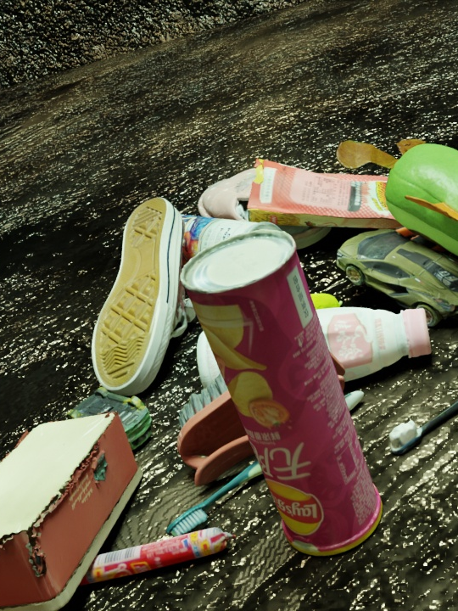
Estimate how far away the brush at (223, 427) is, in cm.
60.9
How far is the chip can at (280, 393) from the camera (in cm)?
49.3
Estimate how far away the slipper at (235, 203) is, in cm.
101.9
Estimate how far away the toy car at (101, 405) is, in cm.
69.7
